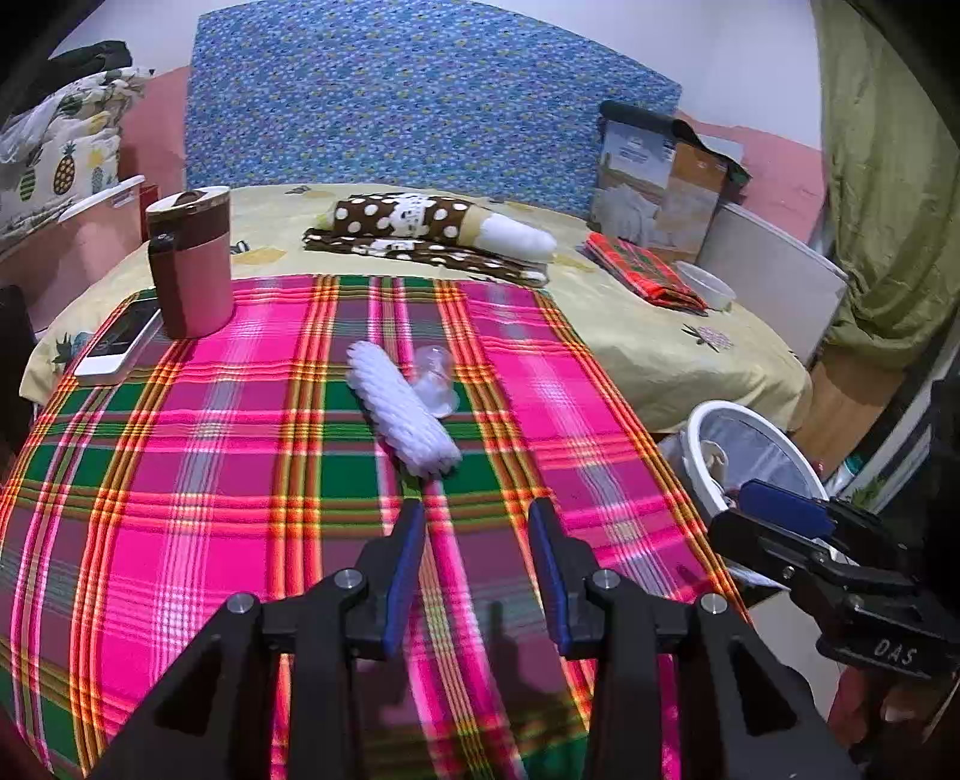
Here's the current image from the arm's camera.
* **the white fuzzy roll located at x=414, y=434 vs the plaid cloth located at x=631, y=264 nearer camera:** the white fuzzy roll
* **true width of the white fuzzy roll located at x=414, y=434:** 3.2 cm
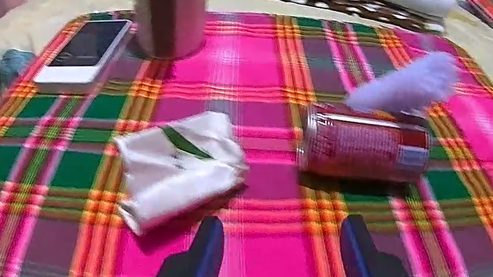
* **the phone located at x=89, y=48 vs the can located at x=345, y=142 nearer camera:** the can
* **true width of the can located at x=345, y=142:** 4.5 cm
